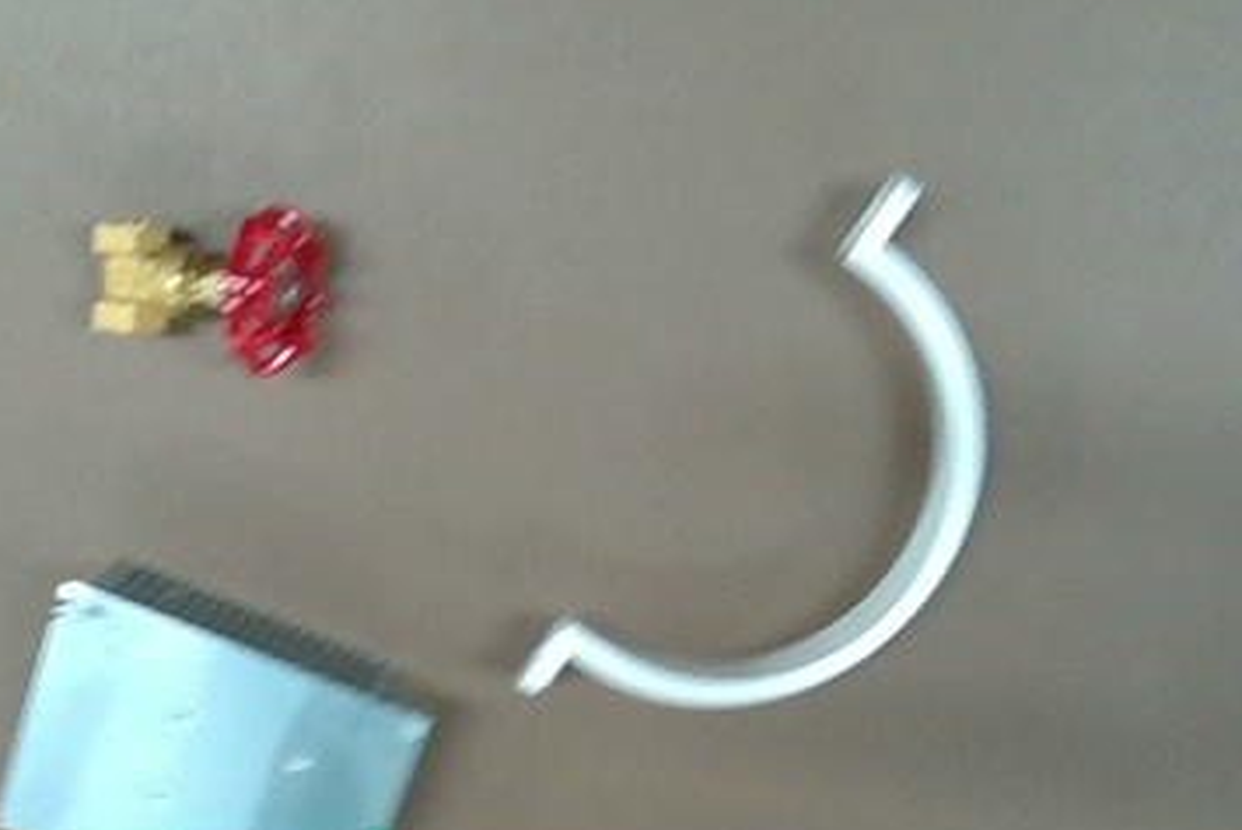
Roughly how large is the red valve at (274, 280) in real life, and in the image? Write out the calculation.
Actual size ≈ 5.0 cm
Edge pixels: (274, 208), (274, 372)
Size in pixels = 372 − 208 = 164 px
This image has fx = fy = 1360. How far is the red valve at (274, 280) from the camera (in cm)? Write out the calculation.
Depth = focal length × actual size / size in pixels = 1360 × 5.0 / 164 = 41.5 cm
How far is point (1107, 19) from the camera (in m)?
0.408
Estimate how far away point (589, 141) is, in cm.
43.1
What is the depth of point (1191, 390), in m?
0.438
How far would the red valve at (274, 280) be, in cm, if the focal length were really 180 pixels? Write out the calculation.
Depth = focal length × actual size / size in pixels = 180 × 5.0 / 164 = 5.5 cm
